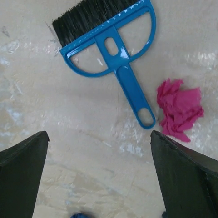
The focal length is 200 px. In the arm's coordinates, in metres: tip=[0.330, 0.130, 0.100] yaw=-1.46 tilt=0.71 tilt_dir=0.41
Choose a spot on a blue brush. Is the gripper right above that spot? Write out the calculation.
Blue brush: pixel (115, 54)
Spot straight below the gripper: (116, 123)
Gap right in the picture ≈ -0.001 m
Gap up in the picture ≈ 0.078 m
Picture right, in the arm's axes = (cos(yaw), sin(yaw)) = (cos(-1.46), sin(-1.46)) = (0.111, -0.994)
Picture up, in the arm's axes = (-sin(yaw), cos(yaw)) = (0.994, 0.111)
Move = gap right * picture right + gap up * picture up = -0.001 * (0.111, -0.994) + 0.078 * (0.994, 0.111) = (0.077, 0.010) m
New position = tip + move = (0.330, 0.130) + (0.077, 0.010) = (0.407, 0.140) m
Length of the move = sqrt(0.077^2 + 0.010^2) = 0.078 m
Lined up (within 0.02 m)? 0.078 >= 0.02, so no
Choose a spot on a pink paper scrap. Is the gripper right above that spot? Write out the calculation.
Pink paper scrap: pixel (179, 108)
Spot straight below the gripper: (116, 123)
Gap right in the picture ≈ 0.065 m
Gap up in the picture ≈ 0.024 m
Picture right, in the arm's axes = (cos(yaw), sin(yaw)) = (cos(-1.46), sin(-1.46)) = (0.111, -0.994)
Picture up, in the arm's axes = (-sin(yaw), cos(yaw)) = (0.994, 0.111)
Move = gap right * picture right + gap up * picture up = 0.065 * (0.111, -0.994) + 0.024 * (0.994, 0.111) = (0.031, -0.062) m
New position = tip + move = (0.330, 0.130) + (0.031, -0.062) = (0.361, 0.068) m
Length of the move = sqrt(0.031^2 + (-0.062)^2) = 0.069 m
Lined up (within 0.02 m)? 0.069 >= 0.02, so no
